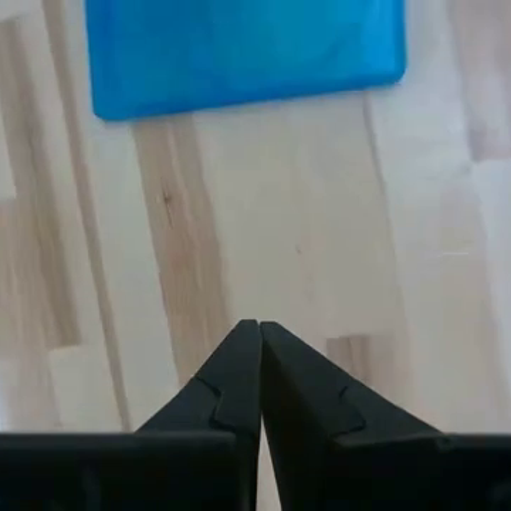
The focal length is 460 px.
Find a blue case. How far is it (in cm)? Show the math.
Location: (186, 54)
Edges: (90, 60), (405, 60)
Size in the image = 405 − 90 = 315 px
True size ≈ 17.5 cm
Distance = focal length × true size / size in the image = 460 × 17.5 / 315 = 25.6 cm
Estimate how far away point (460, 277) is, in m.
0.237
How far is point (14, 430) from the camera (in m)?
0.314
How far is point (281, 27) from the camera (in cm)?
24.4
